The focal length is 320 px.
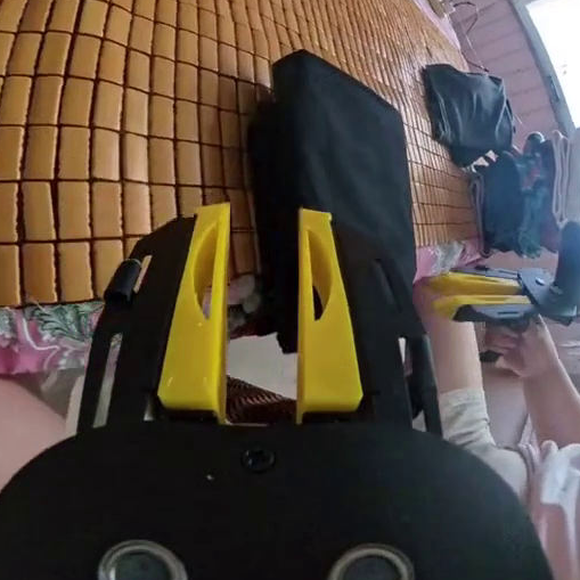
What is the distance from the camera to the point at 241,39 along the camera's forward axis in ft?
0.93

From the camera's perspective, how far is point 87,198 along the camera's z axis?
0.629ft

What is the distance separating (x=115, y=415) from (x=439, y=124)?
32.82 inches

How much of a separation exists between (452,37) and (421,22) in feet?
1.65

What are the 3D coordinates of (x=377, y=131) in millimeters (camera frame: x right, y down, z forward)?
(103, -174, 326)

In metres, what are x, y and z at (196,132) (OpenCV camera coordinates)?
(-0.083, -0.136, 0.251)

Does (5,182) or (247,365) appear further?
(247,365)

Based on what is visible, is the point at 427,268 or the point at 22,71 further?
the point at 427,268

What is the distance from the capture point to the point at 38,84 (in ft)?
0.50

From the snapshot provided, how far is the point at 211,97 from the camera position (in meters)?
0.26

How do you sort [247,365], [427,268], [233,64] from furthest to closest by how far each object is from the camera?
[247,365] → [427,268] → [233,64]

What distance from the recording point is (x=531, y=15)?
115.1 centimetres

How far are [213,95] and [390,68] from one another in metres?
0.50

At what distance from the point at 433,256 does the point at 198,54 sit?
1.792 ft

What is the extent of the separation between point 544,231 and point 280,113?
856 mm

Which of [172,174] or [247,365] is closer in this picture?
[172,174]

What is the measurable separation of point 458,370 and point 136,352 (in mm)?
501

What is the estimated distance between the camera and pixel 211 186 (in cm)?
26.3

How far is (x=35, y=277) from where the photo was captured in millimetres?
173

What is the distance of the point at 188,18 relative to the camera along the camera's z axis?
0.768ft

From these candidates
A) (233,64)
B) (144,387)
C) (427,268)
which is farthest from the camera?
(427,268)

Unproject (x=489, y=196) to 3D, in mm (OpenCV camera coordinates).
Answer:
(582, -237, 803)

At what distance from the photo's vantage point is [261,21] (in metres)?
0.30
